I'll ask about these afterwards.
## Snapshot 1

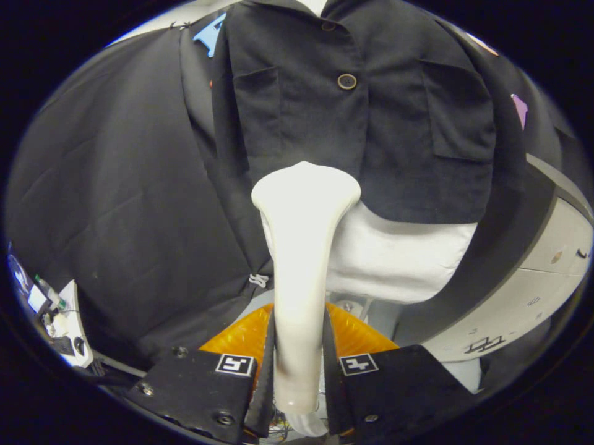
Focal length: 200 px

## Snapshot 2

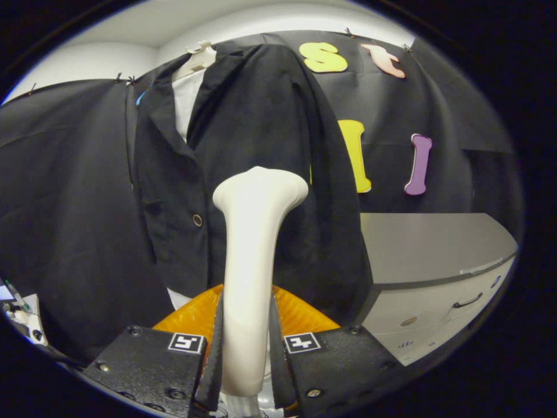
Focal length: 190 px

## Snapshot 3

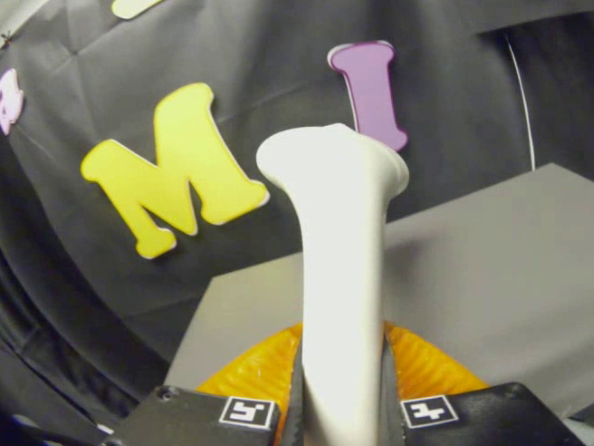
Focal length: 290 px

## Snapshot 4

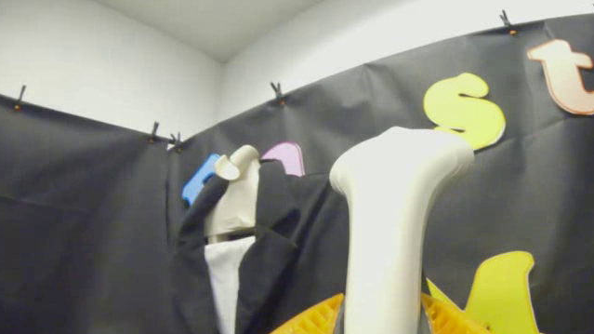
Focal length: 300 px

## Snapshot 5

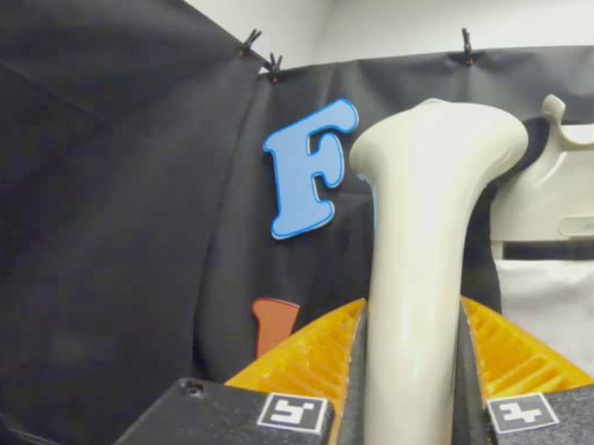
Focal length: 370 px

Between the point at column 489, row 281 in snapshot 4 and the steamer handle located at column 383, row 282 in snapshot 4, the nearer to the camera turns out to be the steamer handle located at column 383, row 282 in snapshot 4.
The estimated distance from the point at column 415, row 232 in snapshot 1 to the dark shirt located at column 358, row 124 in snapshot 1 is 171 mm.
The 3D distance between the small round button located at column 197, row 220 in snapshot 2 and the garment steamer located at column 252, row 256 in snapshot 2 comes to 211 mm.
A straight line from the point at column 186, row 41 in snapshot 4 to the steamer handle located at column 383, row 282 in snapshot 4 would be 2436 mm long.
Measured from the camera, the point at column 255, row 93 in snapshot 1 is 224 mm away.
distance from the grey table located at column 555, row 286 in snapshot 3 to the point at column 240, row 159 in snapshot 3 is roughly 541 mm
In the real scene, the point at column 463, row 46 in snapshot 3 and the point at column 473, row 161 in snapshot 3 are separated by 283 mm, point to point.
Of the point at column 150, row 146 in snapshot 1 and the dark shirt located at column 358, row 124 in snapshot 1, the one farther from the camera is the point at column 150, row 146 in snapshot 1.
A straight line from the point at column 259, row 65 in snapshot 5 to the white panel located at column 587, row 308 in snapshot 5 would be 1110 mm long.
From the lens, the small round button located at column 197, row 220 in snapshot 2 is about 300 mm away.
